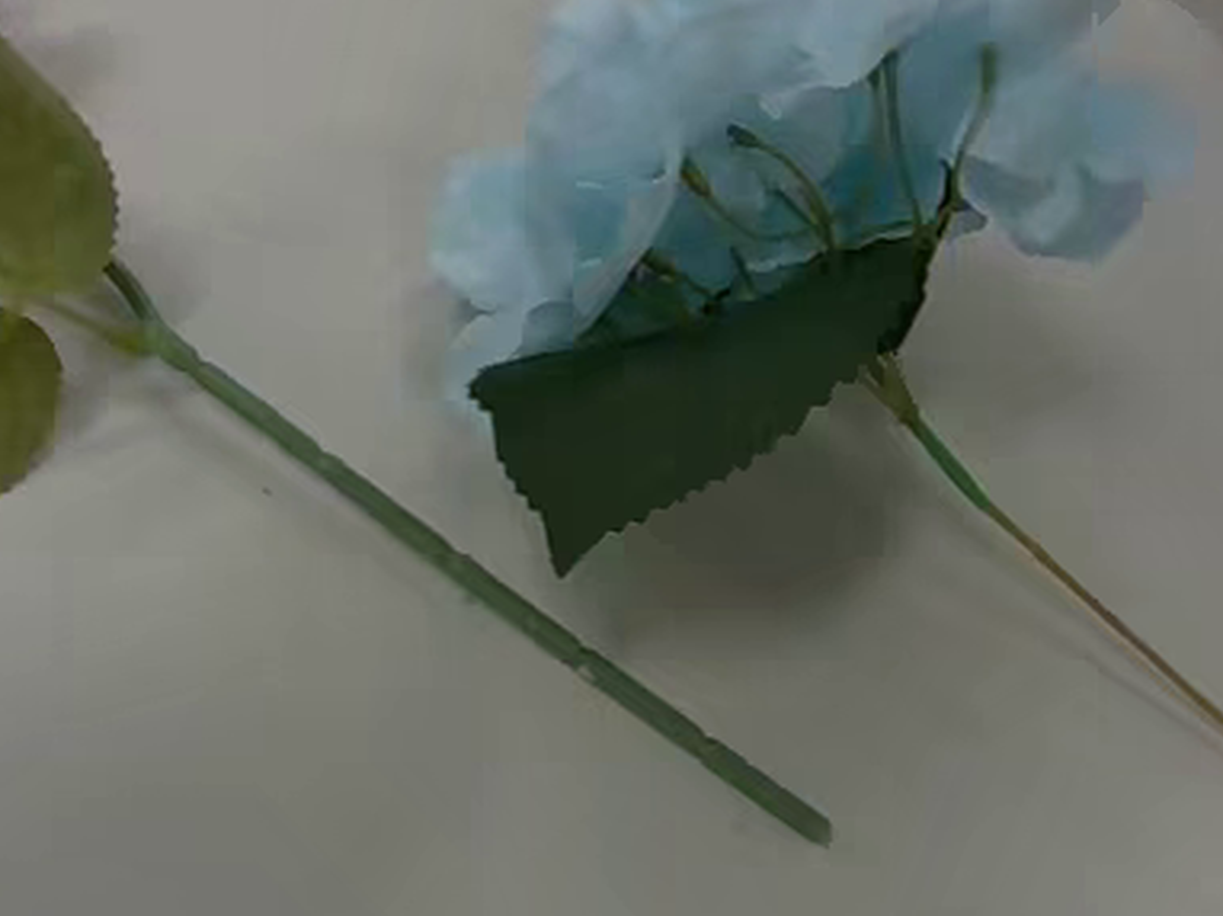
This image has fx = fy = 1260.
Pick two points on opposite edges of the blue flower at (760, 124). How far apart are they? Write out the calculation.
True span: about 14.5 cm
Edges: (445, 190), (1072, 60)
Apparent span = sqrt((1072 - 445)^2 + (190 - 60)^2) = 640 px
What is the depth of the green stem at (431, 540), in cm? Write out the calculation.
True span: about 18.4 cm
Edges: (125, 300), (815, 841)
Apparent span = sqrt((815 - 125)^2 + (841 - 300)^2) = 877 px
Distance from the camera = focal length * true span / apparent span = 1260 * 18.4 / 877 = 26.4 cm
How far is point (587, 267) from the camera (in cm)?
25.4
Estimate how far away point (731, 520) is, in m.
0.301
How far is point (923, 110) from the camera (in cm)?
27.5
